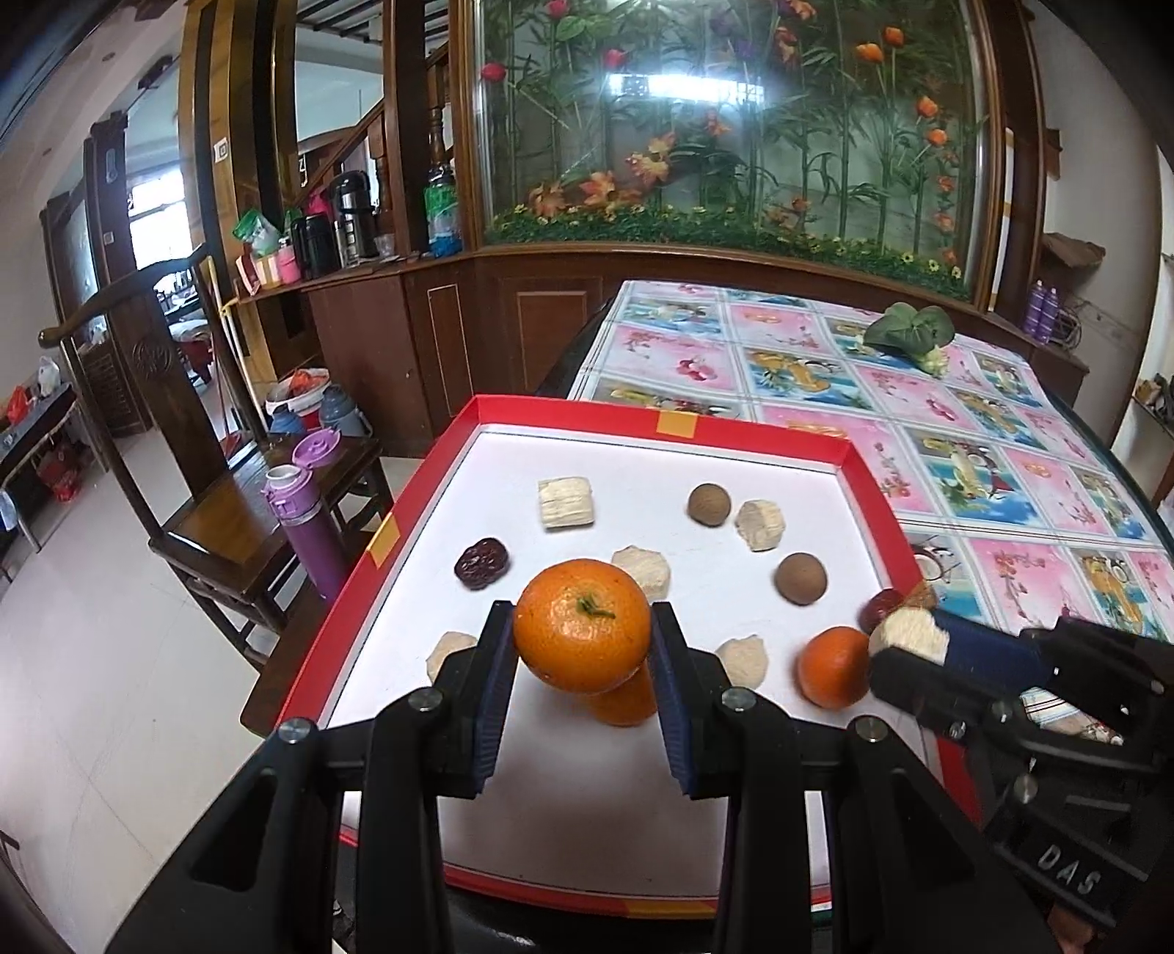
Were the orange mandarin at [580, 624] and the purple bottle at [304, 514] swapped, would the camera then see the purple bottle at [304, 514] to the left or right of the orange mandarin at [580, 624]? Right.
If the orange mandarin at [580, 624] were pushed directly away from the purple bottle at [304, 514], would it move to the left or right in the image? Right.
